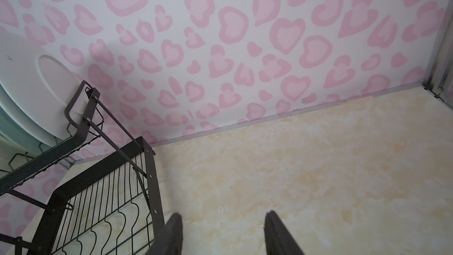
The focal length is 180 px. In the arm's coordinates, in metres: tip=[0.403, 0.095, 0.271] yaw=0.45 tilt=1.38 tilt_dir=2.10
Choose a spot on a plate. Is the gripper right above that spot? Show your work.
Plate: pixel (11, 108)
Going straight down, the gripper lands: below the image
Gap right in the image ~ -0.273 m
Gap up in the image ~ 0.148 m
Image right, in the arm's axes = (cos(yaw), sin(yaw)) = (cos(0.45), sin(0.45)) = (0.900, 0.435)
Image up, in the arm's axes = (-sin(yaw), cos(yaw)) = (-0.435, 0.900)
Move = gap right * image right + gap up * image up = -0.273 * (0.900, 0.435) + 0.148 * (-0.435, 0.900) = (-0.310, 0.014) m
Goal = tip + move = (0.403, 0.095) + (-0.310, 0.014) = (0.093, 0.109) m
Distance to move = sqrt((-0.310)**2 + 0.014**2) = 0.310 m
Lined up (within 0.02 m)? 0.310 >= 0.02, so no
